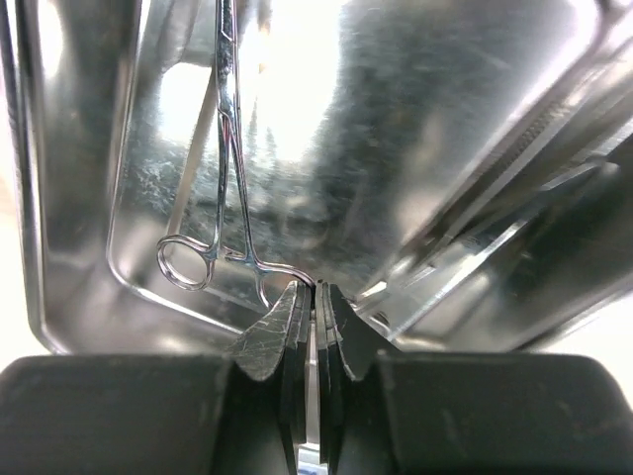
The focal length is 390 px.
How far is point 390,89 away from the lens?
0.116m

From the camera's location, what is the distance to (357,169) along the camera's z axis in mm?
136

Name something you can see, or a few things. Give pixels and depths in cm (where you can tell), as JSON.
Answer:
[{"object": "ring-handled forceps", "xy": [226, 178]}, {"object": "steel tray", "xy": [69, 247], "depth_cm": 15.0}]

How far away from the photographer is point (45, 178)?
110mm

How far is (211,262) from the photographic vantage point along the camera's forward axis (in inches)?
7.09

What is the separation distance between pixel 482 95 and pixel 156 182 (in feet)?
0.395

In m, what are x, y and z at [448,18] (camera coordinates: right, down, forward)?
(0.035, -0.057, 0.102)

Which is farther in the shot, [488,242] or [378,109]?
[488,242]

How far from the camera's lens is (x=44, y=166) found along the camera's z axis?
0.107 metres

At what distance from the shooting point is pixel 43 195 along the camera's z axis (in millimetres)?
113

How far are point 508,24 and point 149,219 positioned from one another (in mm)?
147

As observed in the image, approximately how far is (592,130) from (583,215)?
1.18 inches

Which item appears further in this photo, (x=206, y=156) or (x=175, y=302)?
(x=175, y=302)

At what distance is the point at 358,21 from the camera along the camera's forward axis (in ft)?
0.346

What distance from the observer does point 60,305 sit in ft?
0.537

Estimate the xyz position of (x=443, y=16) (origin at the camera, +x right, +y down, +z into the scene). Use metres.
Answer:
(0.034, -0.058, 0.102)

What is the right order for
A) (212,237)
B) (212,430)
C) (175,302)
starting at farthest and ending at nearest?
(175,302), (212,237), (212,430)

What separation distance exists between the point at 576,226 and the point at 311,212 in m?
0.093
